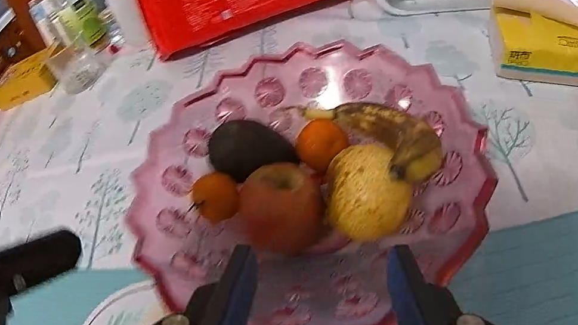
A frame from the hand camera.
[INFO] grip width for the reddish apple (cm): 6
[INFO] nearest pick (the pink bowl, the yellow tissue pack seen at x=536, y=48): pink bowl
